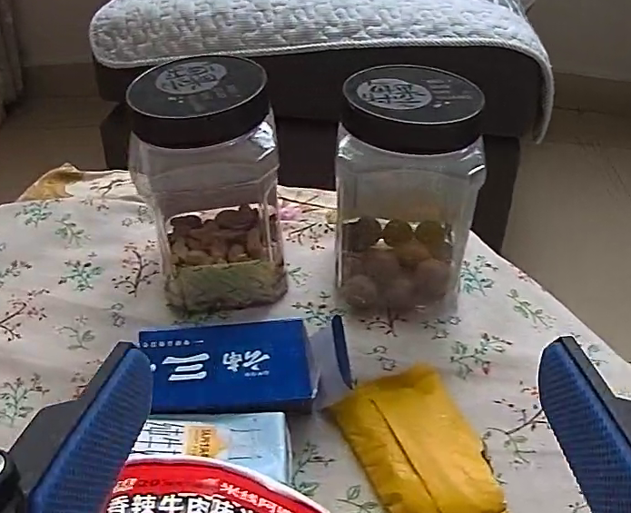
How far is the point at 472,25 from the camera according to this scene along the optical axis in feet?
1.837

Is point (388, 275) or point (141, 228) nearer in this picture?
point (388, 275)

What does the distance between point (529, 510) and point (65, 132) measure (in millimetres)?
1204

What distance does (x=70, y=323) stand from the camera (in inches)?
15.96

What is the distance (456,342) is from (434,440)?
0.292 ft

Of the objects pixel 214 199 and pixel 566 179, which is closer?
pixel 214 199

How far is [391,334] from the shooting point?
396 mm

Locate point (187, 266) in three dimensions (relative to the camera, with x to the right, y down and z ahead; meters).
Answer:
(-0.090, 0.008, 0.389)

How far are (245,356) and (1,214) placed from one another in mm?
346

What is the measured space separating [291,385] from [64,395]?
0.543 ft

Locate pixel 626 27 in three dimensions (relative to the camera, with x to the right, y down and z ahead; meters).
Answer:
(0.724, -0.522, 1.082)

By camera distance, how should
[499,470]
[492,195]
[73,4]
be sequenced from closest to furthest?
[499,470]
[492,195]
[73,4]

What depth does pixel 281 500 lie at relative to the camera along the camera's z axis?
0.878 feet

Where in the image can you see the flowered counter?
(13, 310)

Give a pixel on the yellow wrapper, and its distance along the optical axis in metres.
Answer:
(421, 460), 0.304 metres

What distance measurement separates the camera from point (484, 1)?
606 mm

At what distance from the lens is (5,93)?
1204mm

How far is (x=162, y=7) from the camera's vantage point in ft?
2.063

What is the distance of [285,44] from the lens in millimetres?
593
